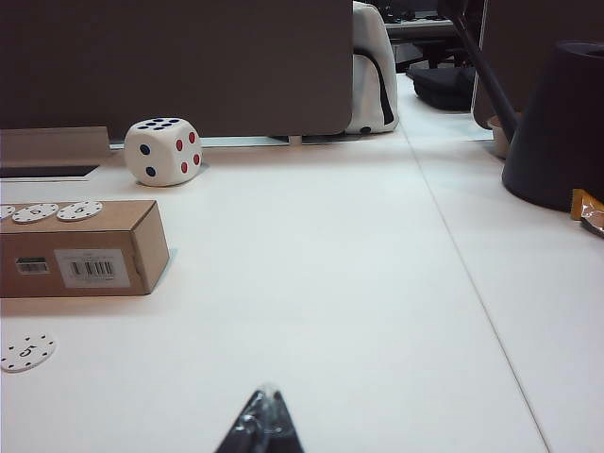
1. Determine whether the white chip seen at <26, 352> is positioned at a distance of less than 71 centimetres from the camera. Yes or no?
yes
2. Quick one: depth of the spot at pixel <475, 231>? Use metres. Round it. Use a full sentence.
The spot at pixel <475, 231> has a depth from the camera of 0.47 metres.
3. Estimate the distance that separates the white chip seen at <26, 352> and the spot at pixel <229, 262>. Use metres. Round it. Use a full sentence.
The estimated distance from the spot at pixel <229, 262> to the white chip seen at <26, 352> is 0.18 metres.
